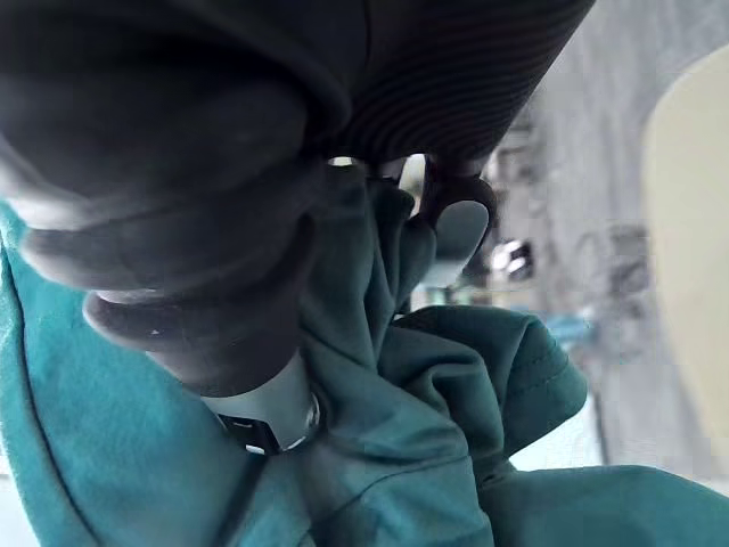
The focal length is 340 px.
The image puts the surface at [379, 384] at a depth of 9.0 centimetres.
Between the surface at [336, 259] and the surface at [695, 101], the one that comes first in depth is the surface at [336, 259].
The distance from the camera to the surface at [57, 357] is 8.0 centimetres.
